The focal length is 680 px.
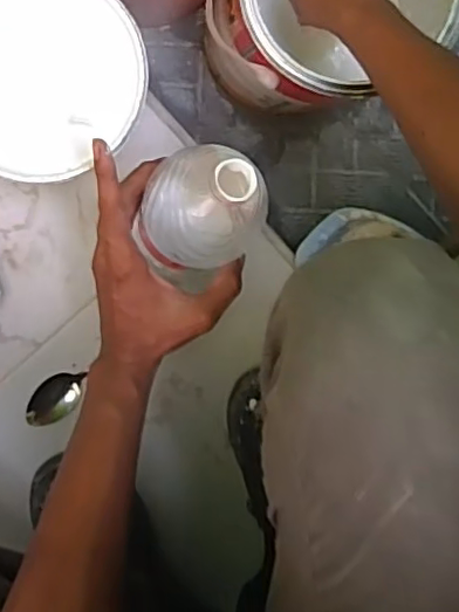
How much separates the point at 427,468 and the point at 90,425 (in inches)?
9.84

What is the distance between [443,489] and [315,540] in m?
0.077

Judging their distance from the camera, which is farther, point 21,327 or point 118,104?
point 21,327

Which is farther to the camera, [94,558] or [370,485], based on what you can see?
[94,558]

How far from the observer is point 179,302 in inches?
19.93

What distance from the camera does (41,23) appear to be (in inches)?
18.67

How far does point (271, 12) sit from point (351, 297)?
403mm

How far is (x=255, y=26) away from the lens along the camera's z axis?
0.487 metres

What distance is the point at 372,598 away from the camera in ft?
1.226

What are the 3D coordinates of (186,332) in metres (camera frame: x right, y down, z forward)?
(-0.033, 0.018, 0.516)

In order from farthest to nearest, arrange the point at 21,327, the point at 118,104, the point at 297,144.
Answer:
the point at 297,144 → the point at 21,327 → the point at 118,104

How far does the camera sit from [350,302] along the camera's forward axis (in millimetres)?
317

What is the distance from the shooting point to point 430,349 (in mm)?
308

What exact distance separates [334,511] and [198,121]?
0.469 metres

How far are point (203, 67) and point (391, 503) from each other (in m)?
0.517

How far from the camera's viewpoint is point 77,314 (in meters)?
0.672

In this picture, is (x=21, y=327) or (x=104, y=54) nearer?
(x=104, y=54)

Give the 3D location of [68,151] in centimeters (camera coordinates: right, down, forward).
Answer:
(-12.4, -12.0, 50.3)

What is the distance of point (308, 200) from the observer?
75.6 cm

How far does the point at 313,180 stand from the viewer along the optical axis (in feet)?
2.465

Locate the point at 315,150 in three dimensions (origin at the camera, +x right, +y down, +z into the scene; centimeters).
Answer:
(9.4, -17.3, 74.3)

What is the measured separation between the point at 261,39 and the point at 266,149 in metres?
0.236

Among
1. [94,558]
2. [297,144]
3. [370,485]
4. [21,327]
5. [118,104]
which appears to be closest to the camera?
[370,485]
